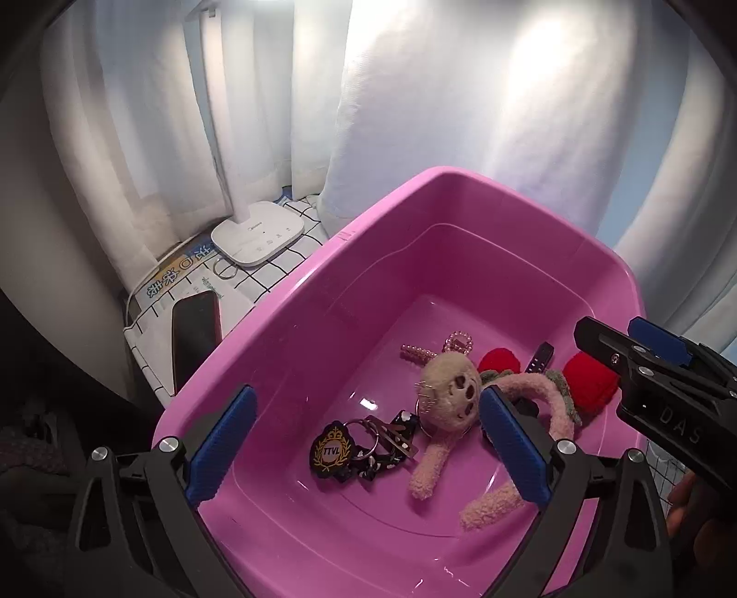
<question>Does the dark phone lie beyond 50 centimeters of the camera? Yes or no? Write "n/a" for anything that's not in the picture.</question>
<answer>no</answer>
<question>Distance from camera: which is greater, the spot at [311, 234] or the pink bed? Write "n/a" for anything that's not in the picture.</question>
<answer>n/a</answer>
